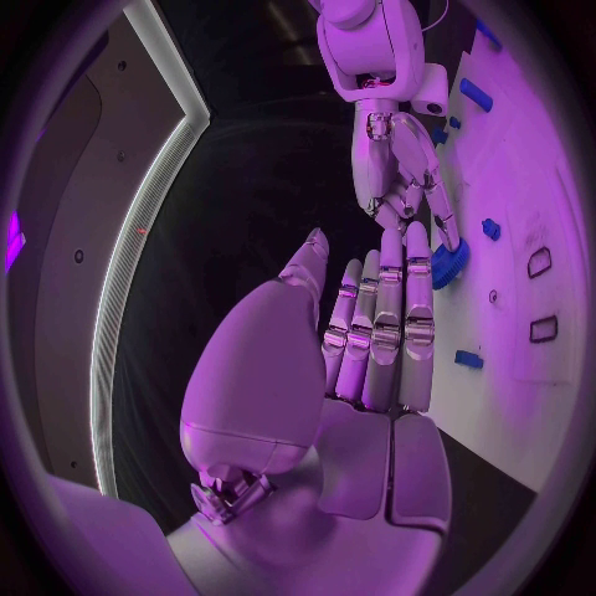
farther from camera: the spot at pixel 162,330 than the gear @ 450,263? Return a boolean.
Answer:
True
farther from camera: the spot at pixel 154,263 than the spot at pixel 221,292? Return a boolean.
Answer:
True
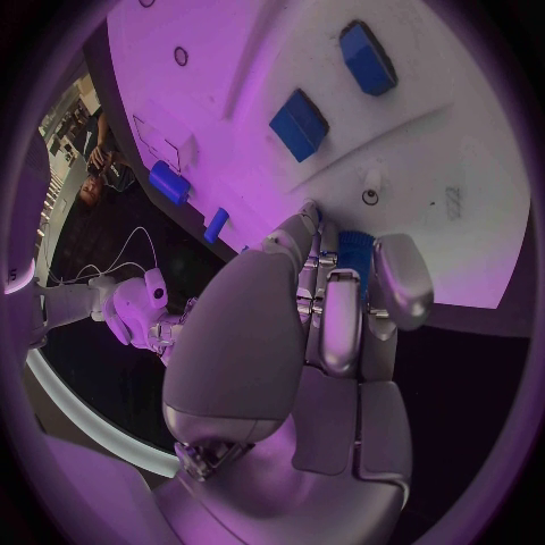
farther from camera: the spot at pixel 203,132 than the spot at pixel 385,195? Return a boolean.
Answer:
True
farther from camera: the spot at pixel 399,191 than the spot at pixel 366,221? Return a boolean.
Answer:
False
